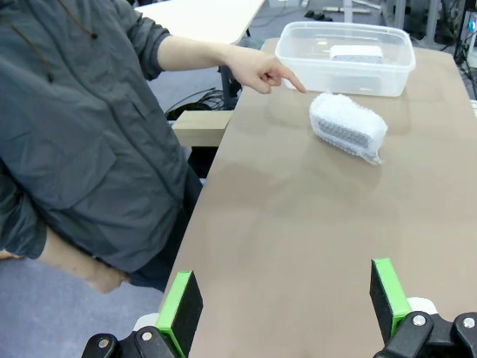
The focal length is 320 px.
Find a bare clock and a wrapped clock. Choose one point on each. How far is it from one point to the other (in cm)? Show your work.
Bare clock: pixel (356, 53), depth ≈ 72.7 cm
Wrapped clock: pixel (348, 126), depth ≈ 57.3 cm
Offset across the image ≈ 22.7 cm
Depth offset = 72.7 - 57.3 = 15.4 cm
Distance = √(offset across the image² + depth offset²) = √(22.7² + 15.4²) = 27.4 cm
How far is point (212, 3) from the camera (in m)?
1.227
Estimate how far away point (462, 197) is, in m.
0.542
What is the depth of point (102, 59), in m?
0.438
